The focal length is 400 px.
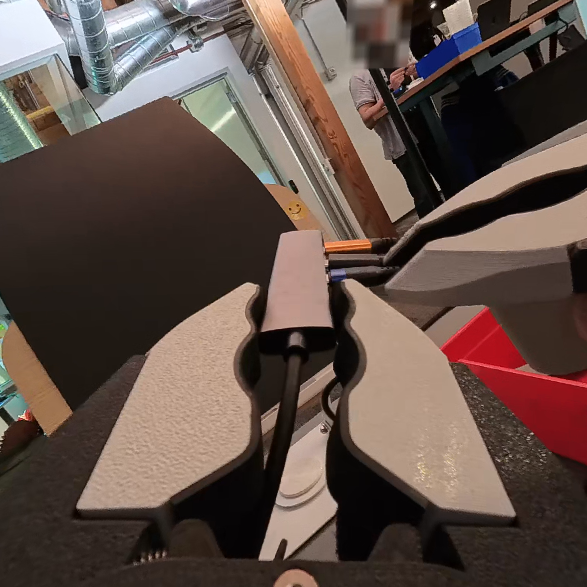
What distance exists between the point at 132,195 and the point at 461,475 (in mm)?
474

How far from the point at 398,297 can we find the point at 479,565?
92 millimetres

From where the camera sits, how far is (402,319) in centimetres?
10.7

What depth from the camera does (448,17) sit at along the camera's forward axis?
6.864ft

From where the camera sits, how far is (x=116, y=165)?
49.1 cm

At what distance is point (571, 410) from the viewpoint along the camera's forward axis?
11.43 inches

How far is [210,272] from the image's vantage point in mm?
430

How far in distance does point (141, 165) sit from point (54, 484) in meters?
0.483

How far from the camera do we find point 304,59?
116.58 inches

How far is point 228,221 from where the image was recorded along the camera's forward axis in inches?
17.92

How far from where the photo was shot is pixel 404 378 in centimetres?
8.7

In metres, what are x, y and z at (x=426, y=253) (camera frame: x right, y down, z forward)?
(0.043, -0.012, 0.129)

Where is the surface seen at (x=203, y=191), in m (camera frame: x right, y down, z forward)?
(-0.102, -0.115, 0.470)

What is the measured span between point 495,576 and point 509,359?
0.437m
